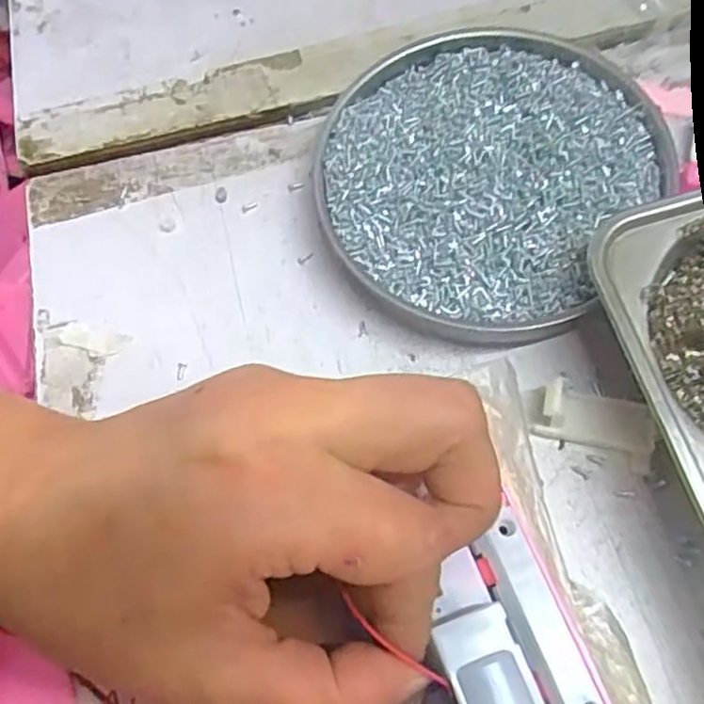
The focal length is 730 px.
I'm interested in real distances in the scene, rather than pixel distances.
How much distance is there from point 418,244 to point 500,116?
0.217 ft

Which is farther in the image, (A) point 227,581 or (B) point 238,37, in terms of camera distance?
(B) point 238,37

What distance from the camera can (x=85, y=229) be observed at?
1.044ft

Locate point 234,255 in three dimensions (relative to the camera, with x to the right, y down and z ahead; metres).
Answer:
(-0.049, -0.040, 0.307)

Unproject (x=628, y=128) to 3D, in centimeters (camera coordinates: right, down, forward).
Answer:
(10.9, -8.8, 28.9)

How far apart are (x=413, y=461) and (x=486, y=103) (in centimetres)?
18.8

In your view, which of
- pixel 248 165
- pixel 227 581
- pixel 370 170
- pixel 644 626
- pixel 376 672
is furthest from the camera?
pixel 248 165

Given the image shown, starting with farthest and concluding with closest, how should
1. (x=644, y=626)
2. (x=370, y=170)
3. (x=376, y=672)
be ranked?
(x=370, y=170), (x=644, y=626), (x=376, y=672)

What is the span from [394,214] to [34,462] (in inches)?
6.54

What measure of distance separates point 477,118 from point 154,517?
216 millimetres

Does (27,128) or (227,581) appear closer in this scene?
(227,581)

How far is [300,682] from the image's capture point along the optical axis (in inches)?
6.67

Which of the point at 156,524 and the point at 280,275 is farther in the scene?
the point at 280,275

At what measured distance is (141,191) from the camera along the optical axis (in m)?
0.323

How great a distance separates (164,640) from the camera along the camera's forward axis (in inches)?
6.34

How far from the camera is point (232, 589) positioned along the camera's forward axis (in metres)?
0.155

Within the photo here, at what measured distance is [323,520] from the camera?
0.508 ft

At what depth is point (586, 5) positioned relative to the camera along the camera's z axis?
335 mm

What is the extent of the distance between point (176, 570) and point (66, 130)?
247mm

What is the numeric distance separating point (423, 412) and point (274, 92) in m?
0.210

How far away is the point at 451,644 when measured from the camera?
179 mm

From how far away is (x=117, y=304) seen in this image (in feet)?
0.984

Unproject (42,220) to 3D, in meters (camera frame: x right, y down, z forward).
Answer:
(-0.135, -0.057, 0.321)
